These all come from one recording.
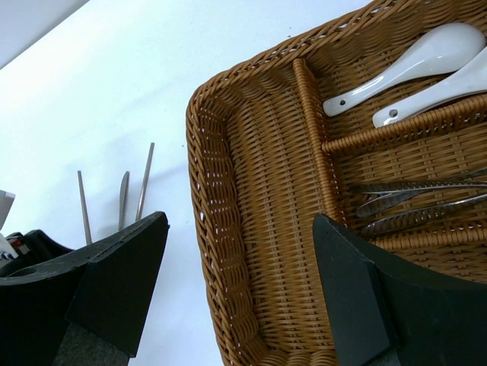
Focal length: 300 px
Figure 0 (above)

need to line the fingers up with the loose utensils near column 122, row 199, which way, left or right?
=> I'd say left.
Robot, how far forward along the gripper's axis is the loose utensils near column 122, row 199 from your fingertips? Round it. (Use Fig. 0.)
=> The loose utensils near column 122, row 199: 7 inches.
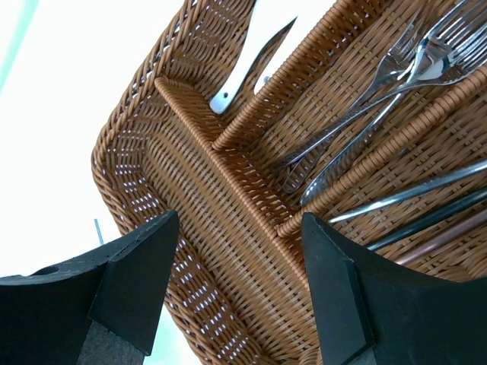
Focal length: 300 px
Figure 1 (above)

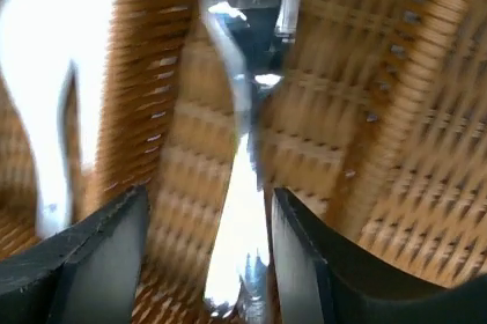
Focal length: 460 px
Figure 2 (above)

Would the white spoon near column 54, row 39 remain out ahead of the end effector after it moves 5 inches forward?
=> no
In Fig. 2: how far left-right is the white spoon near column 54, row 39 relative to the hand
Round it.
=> Roughly 3 inches left.
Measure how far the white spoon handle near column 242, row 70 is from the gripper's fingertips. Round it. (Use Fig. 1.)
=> It's 7 inches.
